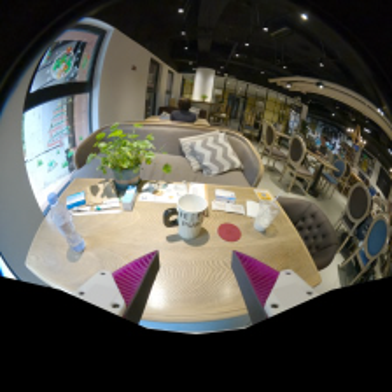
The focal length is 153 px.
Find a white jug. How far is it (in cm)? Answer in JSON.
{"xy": [189, 216], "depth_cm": 42.9}
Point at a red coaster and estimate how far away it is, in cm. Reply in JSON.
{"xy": [230, 231], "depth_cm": 54.8}
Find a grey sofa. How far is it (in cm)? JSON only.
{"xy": [167, 155], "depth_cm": 159.8}
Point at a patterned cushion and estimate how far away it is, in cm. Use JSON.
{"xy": [212, 152], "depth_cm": 136.4}
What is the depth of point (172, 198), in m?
0.664
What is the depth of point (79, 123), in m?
1.217
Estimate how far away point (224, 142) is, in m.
1.431
